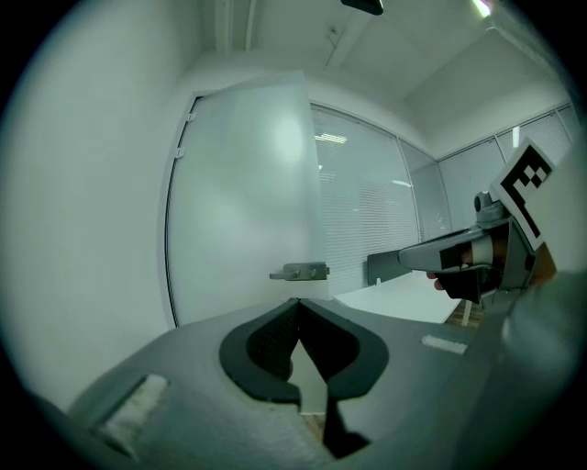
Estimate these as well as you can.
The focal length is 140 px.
**Question:** Report the point-to-point distance between point (188, 177) and point (177, 166).
(a) 4.8 centimeters (b) 7.8 centimeters (c) 12.6 centimeters
**Answer:** (c)

**Question:** Which is farther away in this picture, point (226, 199) or point (399, 208)?
(a) point (399, 208) (b) point (226, 199)
**Answer:** (a)

**Question:** Which is closer to the camera if you compare point (385, 203) and point (177, 166)?
(a) point (385, 203) (b) point (177, 166)
**Answer:** (b)

**Question:** For this image, determine the depth of point (188, 177).
(a) 68.5 centimeters (b) 127.6 centimeters
**Answer:** (a)

